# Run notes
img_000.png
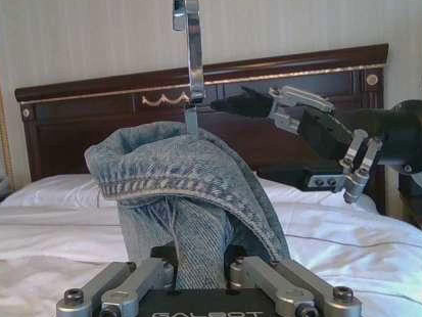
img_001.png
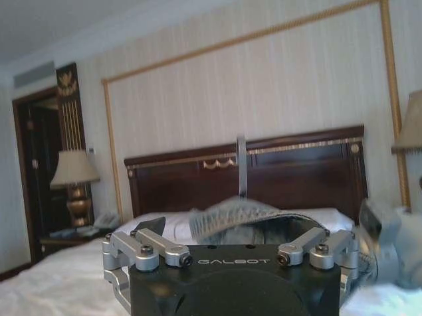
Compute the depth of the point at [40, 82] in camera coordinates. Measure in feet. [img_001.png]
9.9 feet
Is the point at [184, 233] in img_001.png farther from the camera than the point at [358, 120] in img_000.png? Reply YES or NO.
YES
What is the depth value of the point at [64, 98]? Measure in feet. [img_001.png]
9.2 feet
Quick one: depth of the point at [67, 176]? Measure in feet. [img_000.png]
7.1 feet
